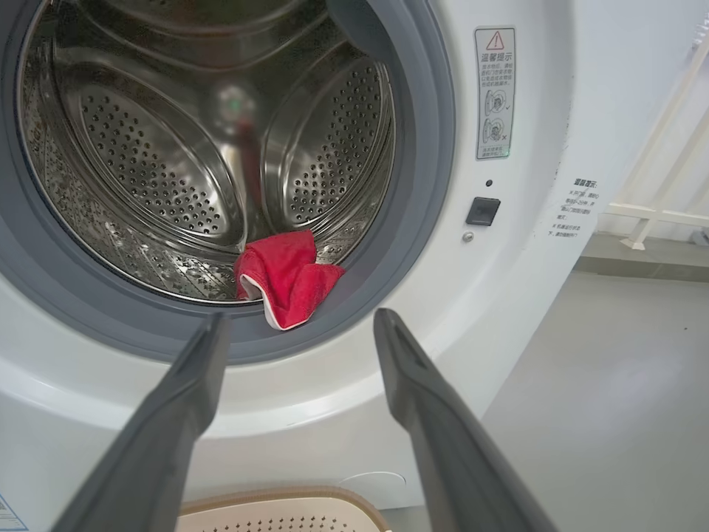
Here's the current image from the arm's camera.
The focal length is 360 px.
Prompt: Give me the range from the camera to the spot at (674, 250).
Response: Approx. 66.7 inches.

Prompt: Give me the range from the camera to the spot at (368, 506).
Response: Approx. 15.3 inches.

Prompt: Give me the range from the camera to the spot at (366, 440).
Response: Approx. 15.4 inches.

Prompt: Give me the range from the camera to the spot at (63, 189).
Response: Approx. 17.9 inches.

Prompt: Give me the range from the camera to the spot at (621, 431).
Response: Approx. 30.9 inches.

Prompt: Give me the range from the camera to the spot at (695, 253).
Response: Approx. 67.5 inches.

